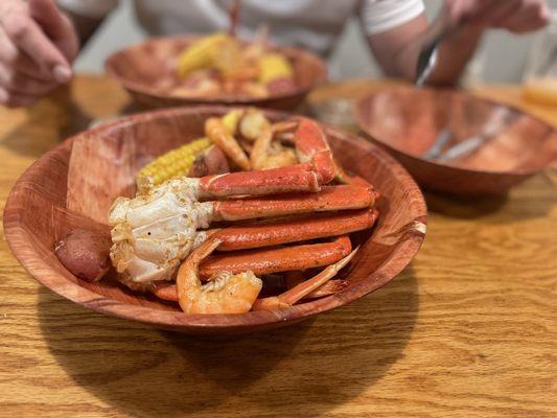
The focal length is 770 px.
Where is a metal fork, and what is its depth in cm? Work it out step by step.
Pixel: (432, 47)
Opposite edges: (417, 86), (445, 13)
Apparent span = sqrt((445 - 417)^2 + (86 - 13)^2) = 78 px
Physical span: about 7.7 cm
Depth = focal length * physical span / apparent span = 770 * 7.7 / 78 = 76.0 cm
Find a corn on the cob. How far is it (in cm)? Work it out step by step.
Pixel: (173, 162)
Opposite edges: (136, 178), (210, 141)
Apparent span = sqrt((210 - 136)^2 + (178 - 141)^2) = 83 px
Physical span: about 6.8 cm
Depth = focal length * physical span / apparent span = 770 * 6.8 / 83 = 63.1 cm
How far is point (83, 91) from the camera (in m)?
0.97
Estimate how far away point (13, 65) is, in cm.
75.0
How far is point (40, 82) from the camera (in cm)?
77.4
